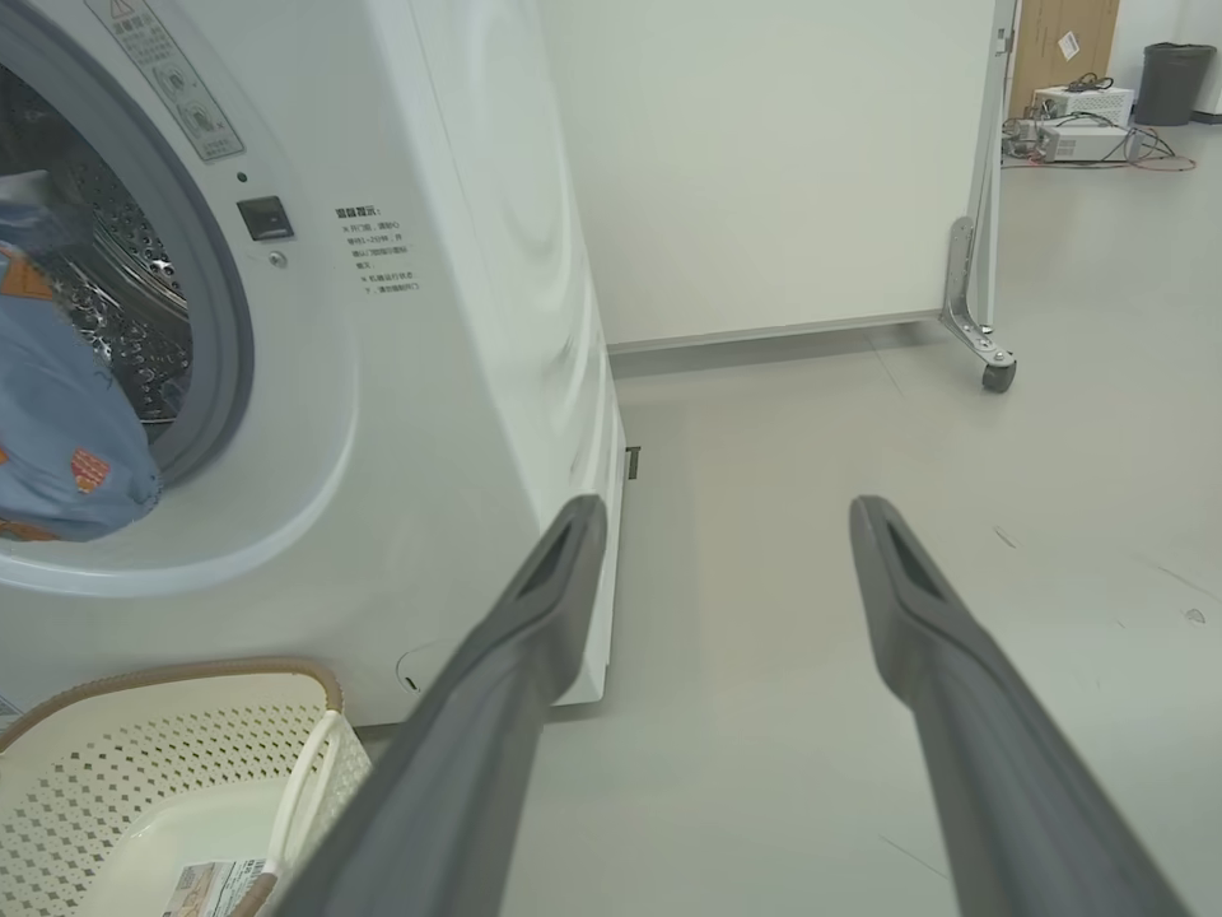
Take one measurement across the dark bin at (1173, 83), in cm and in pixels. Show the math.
True span ≈ 26.7 cm
Edges: (1167, 125), (1180, 45)
Span in pixels = √((1180 − 1167)² + (125 − 45)²) = 81 px
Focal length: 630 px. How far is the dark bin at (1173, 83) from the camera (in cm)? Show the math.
Distance from the camera = focal length × true span / span in pixels = 630 × 26.7 / 81 = 207.7 cm
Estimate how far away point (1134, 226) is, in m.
1.564
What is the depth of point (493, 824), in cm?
6.1
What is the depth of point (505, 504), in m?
0.425
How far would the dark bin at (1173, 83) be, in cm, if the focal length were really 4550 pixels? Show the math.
Distance from the camera = focal length × true span / span in pixels = 4550 × 26.7 / 81 = 1499.8 cm
